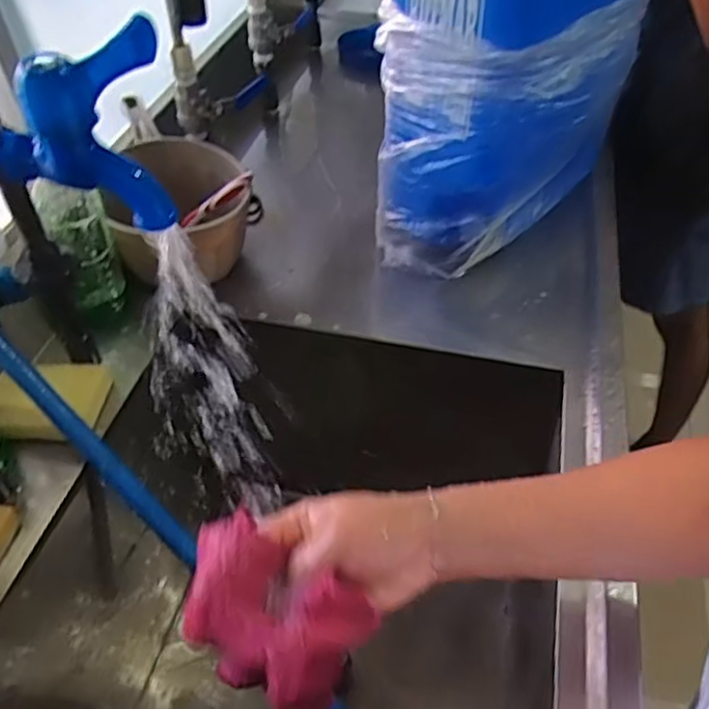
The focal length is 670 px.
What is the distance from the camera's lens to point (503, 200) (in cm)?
72.3

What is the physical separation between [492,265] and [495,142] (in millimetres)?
183

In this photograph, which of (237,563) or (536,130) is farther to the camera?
(536,130)

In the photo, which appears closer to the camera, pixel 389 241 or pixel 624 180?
pixel 389 241

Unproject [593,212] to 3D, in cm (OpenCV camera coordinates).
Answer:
(32.1, -19.1, 86.7)

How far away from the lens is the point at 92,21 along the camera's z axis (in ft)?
2.64

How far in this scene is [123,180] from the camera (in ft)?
1.04

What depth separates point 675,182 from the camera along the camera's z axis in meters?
1.12

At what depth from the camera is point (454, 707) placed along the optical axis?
0.79 m

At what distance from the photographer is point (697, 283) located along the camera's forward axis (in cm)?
114.0

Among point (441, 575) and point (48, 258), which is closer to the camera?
point (441, 575)

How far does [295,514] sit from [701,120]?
3.042 ft

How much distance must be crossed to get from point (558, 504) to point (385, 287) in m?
0.42

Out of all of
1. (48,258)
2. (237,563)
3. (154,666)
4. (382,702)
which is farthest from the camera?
(154,666)

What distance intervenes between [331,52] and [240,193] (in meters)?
0.58

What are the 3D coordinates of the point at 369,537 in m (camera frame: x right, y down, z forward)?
(0.010, 0.107, 0.402)

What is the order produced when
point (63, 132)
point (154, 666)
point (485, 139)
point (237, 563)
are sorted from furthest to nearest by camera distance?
point (154, 666), point (485, 139), point (237, 563), point (63, 132)

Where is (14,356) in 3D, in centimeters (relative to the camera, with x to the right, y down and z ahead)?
(-29.7, 0.1, 60.6)

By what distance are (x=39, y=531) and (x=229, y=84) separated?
71.6cm

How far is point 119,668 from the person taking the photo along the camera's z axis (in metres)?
0.89

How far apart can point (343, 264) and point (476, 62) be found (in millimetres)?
305

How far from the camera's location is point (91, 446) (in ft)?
2.05

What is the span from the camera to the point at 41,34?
81.8cm
